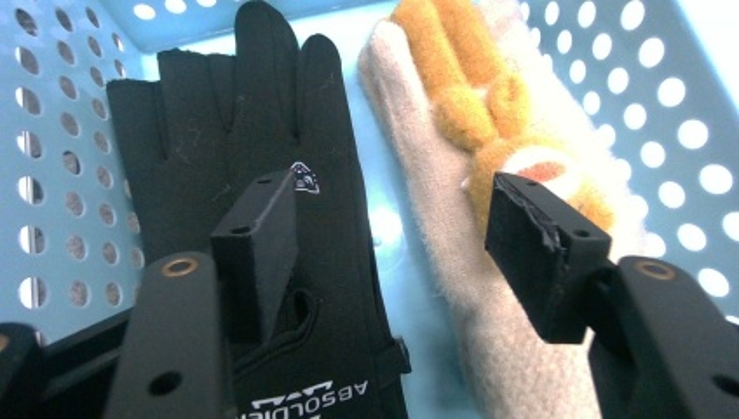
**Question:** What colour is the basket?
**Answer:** The basket is light blue.

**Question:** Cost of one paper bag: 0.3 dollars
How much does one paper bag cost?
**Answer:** 0.3 dollars

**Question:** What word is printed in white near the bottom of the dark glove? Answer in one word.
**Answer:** Absoldier

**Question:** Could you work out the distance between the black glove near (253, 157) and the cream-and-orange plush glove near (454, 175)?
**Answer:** 7.6 cm

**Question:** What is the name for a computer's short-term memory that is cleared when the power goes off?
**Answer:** RAM

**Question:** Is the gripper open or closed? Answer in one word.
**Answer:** Open

